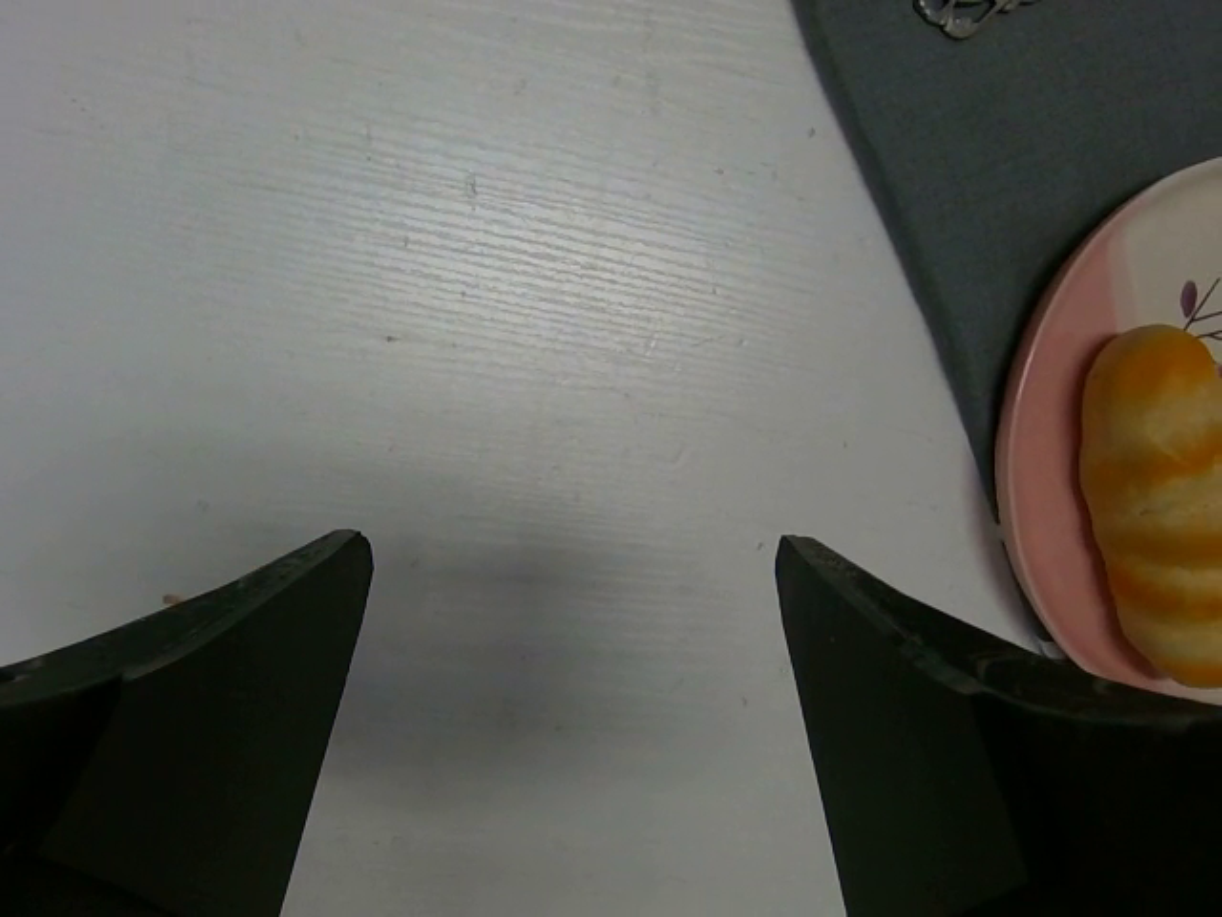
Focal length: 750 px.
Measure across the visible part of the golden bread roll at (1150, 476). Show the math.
Actual span ≈ 11.7 cm
Edges: (1150, 327), (1150, 660)
Span in the image = 660 − 327 = 333 px
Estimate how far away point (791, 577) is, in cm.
14.3
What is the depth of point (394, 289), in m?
0.226
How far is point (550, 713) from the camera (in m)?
0.250
